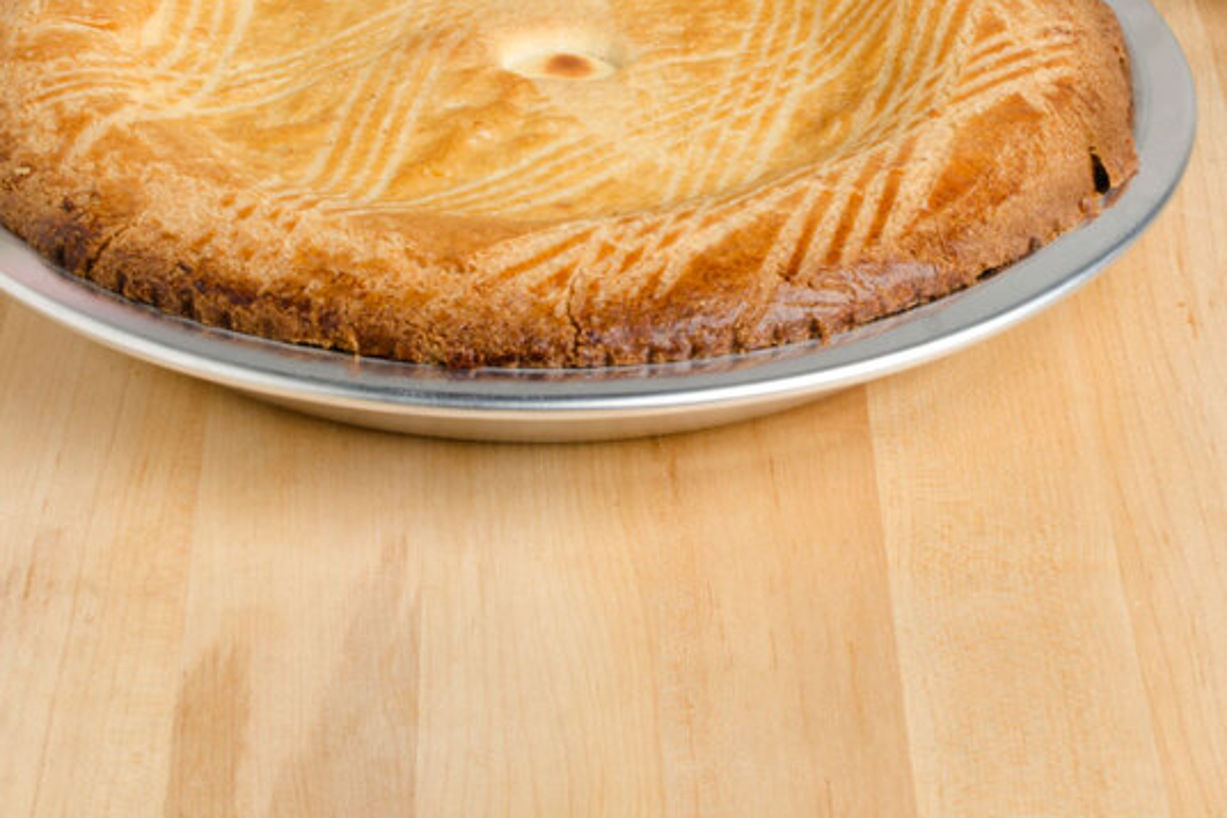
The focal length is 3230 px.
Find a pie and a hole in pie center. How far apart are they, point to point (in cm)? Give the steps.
Pie: pixel (532, 92), depth ≈ 71.6 cm
Hole in pie center: pixel (559, 60), depth ≈ 74.0 cm
Gap across the image ≈ 1.0 cm
Depth gap = 74.0 - 71.6 = 2.4 cm
Distance = √(gap across the image² + depth gap²) = √(1.0² + 2.4²) = 2.6 cm
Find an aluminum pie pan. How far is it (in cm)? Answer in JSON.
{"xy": [564, 390], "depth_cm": 62.9}
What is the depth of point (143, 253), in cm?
65.5
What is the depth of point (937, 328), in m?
0.643
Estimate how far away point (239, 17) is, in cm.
75.7
